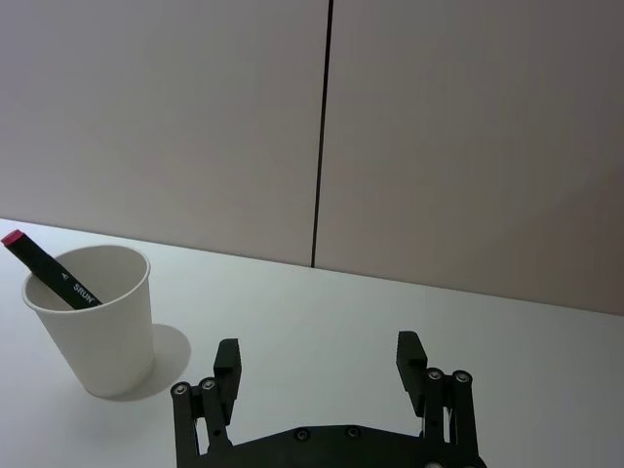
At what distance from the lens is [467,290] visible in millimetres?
535

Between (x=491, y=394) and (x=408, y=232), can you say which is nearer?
(x=491, y=394)

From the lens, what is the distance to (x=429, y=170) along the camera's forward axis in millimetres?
464

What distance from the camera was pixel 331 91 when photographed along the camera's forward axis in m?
0.439

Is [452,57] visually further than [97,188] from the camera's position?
No

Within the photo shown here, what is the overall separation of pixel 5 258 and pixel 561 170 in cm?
71.6

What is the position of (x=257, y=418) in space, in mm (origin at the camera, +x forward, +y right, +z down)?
(354, -52, 172)

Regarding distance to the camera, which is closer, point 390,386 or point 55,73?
point 390,386

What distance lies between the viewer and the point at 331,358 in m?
0.424

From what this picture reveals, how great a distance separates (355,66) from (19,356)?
467 mm

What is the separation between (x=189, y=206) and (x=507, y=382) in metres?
0.458

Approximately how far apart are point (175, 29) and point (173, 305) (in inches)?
12.75

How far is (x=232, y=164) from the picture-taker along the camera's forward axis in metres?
0.505

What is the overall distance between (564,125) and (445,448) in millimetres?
426

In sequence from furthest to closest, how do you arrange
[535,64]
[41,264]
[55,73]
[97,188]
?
[97,188] → [55,73] → [535,64] → [41,264]

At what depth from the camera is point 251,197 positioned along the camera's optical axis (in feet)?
1.722

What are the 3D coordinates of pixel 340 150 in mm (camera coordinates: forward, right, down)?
(472, 33, -103)

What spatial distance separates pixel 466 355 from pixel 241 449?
39.6 cm

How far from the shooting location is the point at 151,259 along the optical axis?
0.552 metres

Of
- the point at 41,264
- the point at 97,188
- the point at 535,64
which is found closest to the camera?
the point at 41,264

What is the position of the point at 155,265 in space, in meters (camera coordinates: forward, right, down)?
(0.541, -0.224, 0.045)

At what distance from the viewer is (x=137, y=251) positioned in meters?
0.362

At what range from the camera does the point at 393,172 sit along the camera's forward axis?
0.473 metres
